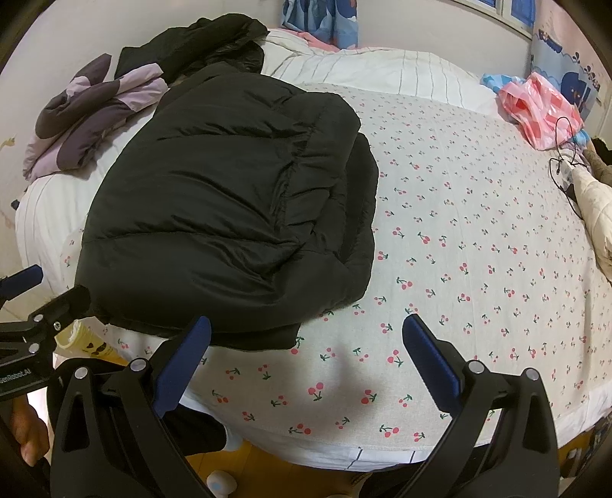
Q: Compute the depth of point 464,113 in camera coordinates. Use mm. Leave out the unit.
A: 557
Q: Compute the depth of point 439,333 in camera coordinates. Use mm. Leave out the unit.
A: 244
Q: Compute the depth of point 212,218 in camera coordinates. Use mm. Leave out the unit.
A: 181
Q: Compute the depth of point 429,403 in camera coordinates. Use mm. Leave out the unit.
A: 199
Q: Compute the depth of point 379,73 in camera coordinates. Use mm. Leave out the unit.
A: 688
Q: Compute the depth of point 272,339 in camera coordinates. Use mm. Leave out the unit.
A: 232
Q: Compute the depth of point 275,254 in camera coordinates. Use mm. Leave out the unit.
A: 193
